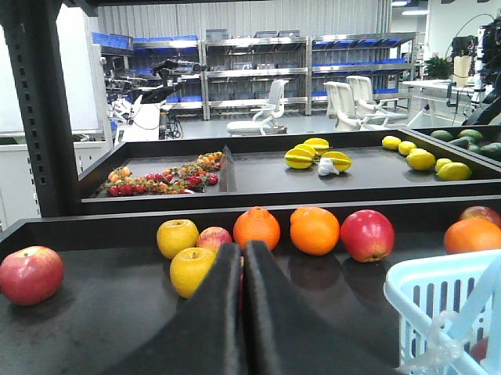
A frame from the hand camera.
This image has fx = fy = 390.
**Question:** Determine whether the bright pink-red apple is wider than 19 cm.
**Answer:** No.

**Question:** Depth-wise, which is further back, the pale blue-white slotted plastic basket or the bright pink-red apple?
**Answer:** The bright pink-red apple.

